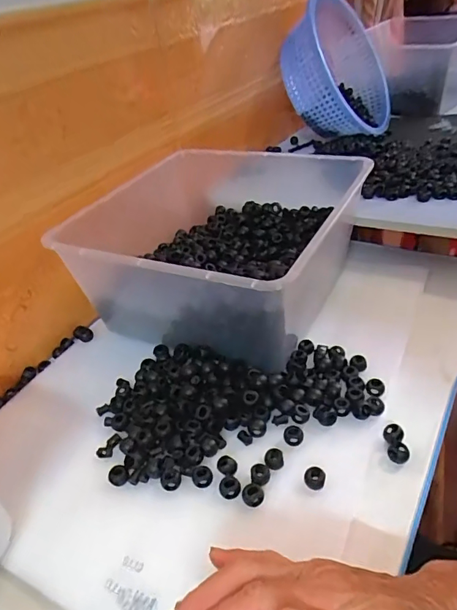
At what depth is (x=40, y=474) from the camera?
0.406m

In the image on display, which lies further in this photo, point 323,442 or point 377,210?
point 377,210

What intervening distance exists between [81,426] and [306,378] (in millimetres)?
233

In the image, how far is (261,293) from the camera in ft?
1.216

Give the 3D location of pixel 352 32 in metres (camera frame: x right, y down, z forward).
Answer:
(0.276, -0.604, 0.982)

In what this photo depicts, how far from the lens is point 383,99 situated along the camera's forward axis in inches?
39.22

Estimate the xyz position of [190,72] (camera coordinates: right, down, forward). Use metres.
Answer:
(-0.064, -0.387, 0.736)

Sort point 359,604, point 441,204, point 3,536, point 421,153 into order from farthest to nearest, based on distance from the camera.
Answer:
point 421,153, point 441,204, point 3,536, point 359,604

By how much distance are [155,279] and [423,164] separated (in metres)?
0.503

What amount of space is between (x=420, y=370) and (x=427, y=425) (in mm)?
94

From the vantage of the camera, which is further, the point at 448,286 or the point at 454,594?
the point at 448,286

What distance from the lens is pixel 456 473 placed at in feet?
3.313

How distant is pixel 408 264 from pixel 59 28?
51.5 cm

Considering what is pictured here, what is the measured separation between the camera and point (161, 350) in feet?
1.700

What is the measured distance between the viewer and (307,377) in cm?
45.0

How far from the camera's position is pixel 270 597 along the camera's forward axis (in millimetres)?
238

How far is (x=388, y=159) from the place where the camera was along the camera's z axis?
739 millimetres

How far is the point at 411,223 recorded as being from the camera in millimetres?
580

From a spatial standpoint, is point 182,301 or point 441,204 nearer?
point 182,301

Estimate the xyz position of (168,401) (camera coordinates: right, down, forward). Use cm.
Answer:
(-6.0, 9.8, 44.8)

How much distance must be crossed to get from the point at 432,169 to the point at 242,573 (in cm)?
63.3

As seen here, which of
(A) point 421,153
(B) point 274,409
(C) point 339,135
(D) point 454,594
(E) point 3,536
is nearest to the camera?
(D) point 454,594

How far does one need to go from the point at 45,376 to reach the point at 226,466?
0.868 ft
